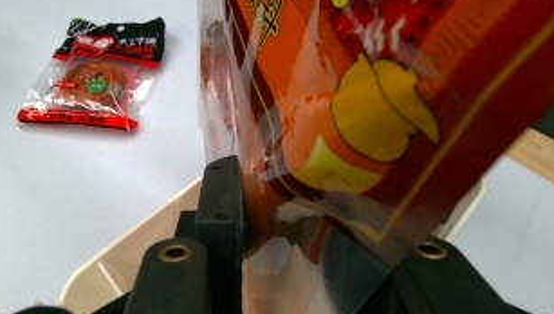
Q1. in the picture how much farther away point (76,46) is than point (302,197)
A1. Around 345 millimeters.

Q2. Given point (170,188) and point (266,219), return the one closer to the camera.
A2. Point (266,219).

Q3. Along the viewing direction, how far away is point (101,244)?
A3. Around 287 millimeters.

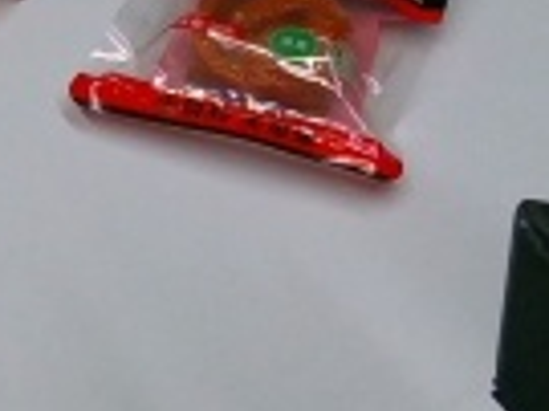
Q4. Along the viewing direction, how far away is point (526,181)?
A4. Around 308 millimeters.

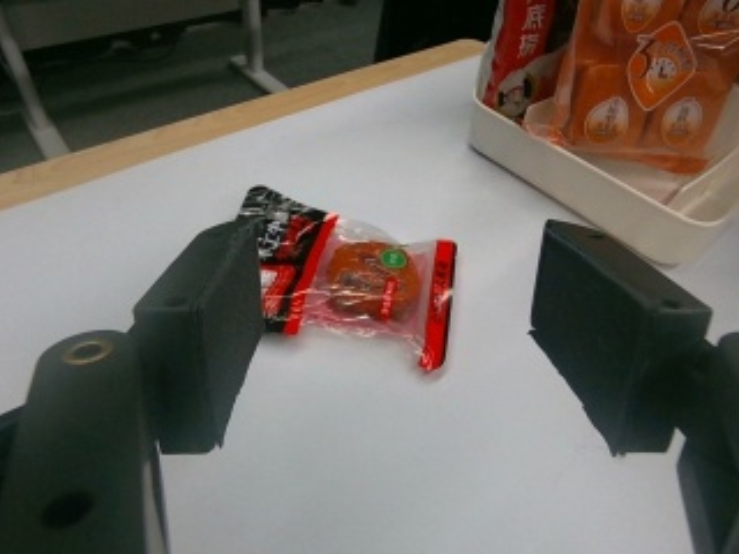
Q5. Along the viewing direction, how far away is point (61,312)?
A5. Around 299 millimeters.

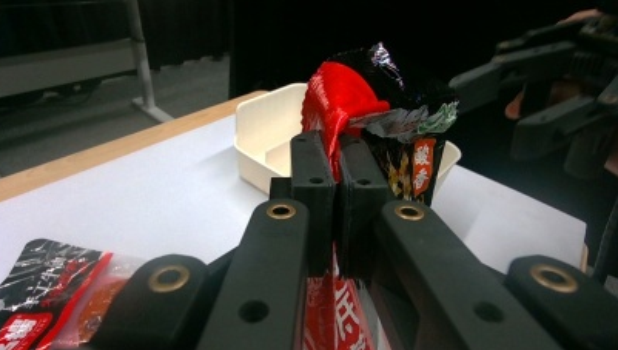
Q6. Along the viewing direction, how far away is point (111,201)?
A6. Around 368 millimeters.

